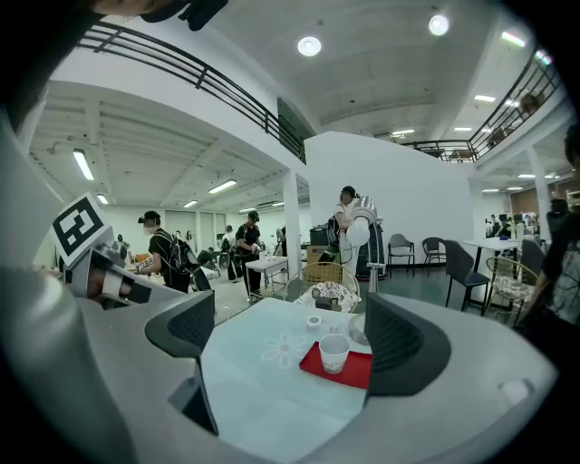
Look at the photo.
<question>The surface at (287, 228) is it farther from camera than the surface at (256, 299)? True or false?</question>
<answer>true</answer>
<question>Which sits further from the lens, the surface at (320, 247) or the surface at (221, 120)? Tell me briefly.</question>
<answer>Looks like the surface at (320, 247).</answer>
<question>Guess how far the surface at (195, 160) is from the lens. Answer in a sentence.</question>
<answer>It's about 2.34 metres away.</answer>
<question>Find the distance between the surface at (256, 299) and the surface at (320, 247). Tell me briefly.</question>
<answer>About 1.49 metres, straight-line.</answer>
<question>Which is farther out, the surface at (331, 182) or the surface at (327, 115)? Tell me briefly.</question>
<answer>Probably the surface at (327, 115).</answer>
